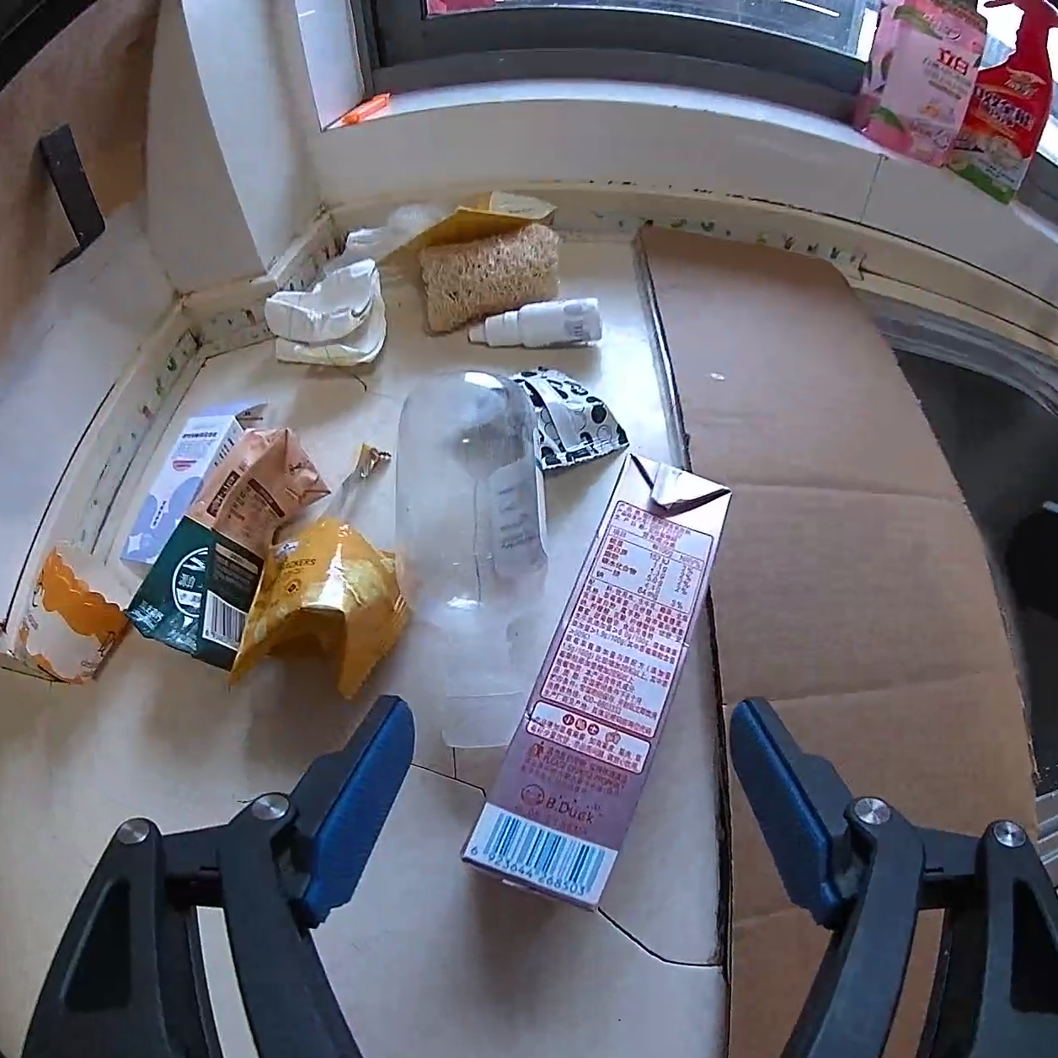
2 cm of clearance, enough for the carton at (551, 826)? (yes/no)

No

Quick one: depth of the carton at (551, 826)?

11.8 cm

